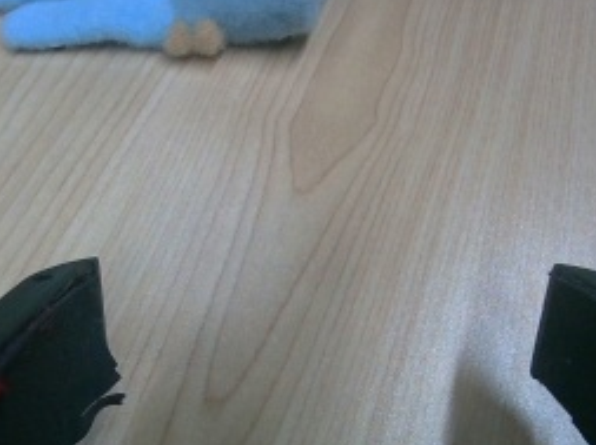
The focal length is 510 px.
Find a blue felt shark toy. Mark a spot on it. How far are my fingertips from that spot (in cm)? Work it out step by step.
Where the fingertips would meet: at (316, 305), depth ≈ 11.4 cm
Blue felt shark toy: at (180, 20), depth ≈ 15.6 cm
Ahead = object depth − fingertip depth = 15.6 − 11.4 = 4.2 cm
Right of the fingertips ≈ -3.8 cm
Down from the fingertips ≈ -8.5 cm
Distance = √(ahead² + right² + down²) = √(4.2² + (-3.8)² + (-8.5)²) = 10.2 cm
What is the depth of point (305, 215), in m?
0.131
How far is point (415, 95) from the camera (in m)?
0.150
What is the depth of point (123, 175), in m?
0.141
